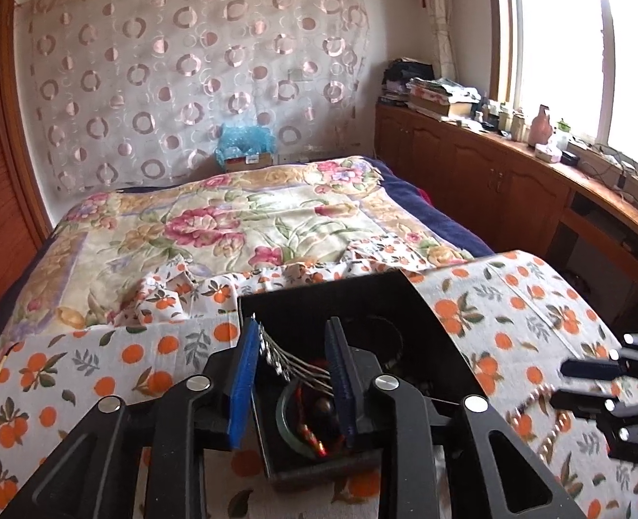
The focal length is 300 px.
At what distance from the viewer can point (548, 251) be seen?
1038mm

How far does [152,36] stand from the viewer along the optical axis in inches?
46.66

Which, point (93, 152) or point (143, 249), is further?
point (93, 152)

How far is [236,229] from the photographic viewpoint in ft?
3.022

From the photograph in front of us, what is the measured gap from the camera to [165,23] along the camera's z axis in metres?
1.169

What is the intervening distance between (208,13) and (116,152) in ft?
3.473

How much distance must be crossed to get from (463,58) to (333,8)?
3.065 feet

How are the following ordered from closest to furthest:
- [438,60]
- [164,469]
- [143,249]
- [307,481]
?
[164,469], [307,481], [143,249], [438,60]

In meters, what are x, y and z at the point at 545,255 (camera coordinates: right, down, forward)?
(1.019, -0.012, 1.056)

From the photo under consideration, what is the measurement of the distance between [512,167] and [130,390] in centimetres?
150.4

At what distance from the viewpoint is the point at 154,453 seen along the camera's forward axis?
0.156 ft

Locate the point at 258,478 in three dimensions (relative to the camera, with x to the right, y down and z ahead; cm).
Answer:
(-3.4, 13.9, 14.9)

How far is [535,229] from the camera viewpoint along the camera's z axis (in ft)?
3.555

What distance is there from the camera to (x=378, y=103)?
1.947 meters

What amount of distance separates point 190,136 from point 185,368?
183.8 cm

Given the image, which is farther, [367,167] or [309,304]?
[367,167]

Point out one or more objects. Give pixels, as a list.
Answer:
- black box [341,310]
- silver necklace [287,361]

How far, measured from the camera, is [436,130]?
60.17 inches
